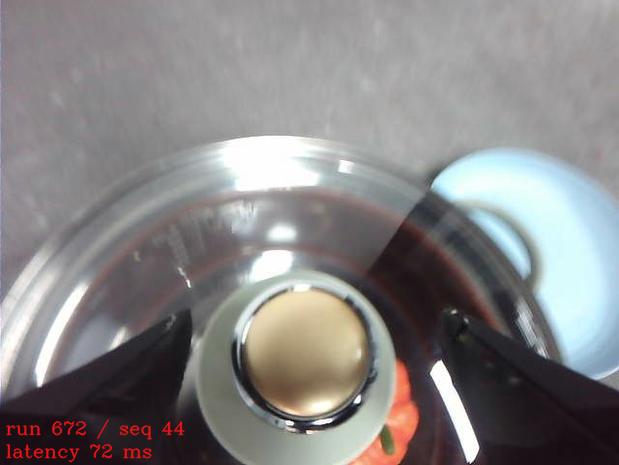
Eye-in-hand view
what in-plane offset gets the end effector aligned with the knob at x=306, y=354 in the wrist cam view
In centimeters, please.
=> 0.3 centimeters left and 1.0 centimeters down.
